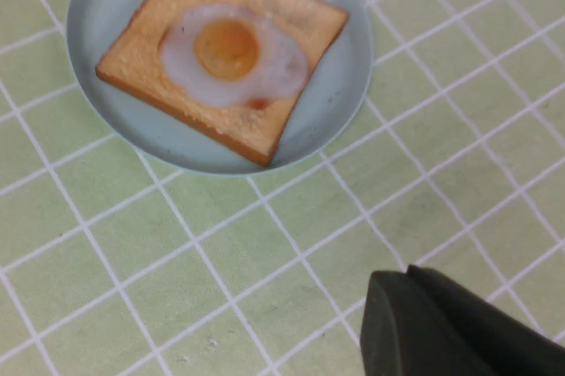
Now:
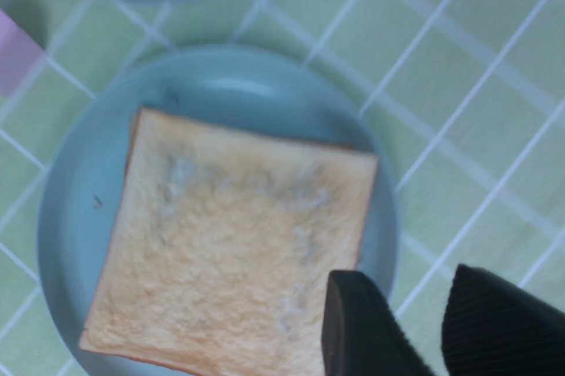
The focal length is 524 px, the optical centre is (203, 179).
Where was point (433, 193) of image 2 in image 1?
[397, 78]
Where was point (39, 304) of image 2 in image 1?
[51, 41]
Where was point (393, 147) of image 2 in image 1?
[379, 35]
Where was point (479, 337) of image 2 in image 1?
on the gripper
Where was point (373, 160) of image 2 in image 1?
[368, 16]
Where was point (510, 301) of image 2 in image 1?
on the gripper
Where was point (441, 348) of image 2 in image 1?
on the gripper
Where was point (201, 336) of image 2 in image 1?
[186, 99]
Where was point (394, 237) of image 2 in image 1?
[359, 92]
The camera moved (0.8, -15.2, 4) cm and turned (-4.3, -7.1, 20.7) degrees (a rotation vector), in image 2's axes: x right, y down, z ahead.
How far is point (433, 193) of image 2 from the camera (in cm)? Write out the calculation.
Same point in image 1: (397, 78)
Lens distortion: small
With the camera's turn undone = (397, 78) rotated by (4.3, 7.1, -20.7) degrees = (418, -48)
Shift in y = -48 − 193 = -241 px
Pixels from centre = -48 − 179 = -227 px
Depth = (focal length × move down − pixels from centre × move ahead) ÷ shift = (524 × (-15.2) − (-227) × 4) ÷ (-241) = (-7964.8 − (-908)) ÷ (-241) = -7056.8 ÷ (-241) = 29.3 cm
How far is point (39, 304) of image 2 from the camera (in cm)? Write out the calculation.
Same point in image 1: (51, 41)
Lens distortion: small
With the camera's turn undone = (51, 41) rotated by (4.3, 7.1, -20.7) degrees = (71, 55)
Shift in y = 55 − 304 = -249 px
Pixels from centre = 55 − 179 = -124 px
Depth = (focal length × move down − pixels from centre × move ahead) ÷ shift = (524 × (-15.2) − (-124) × 4) ÷ (-249) = (-7964.8 − (-496)) ÷ (-249) = -7468.8 ÷ (-249) = 30.0 cm
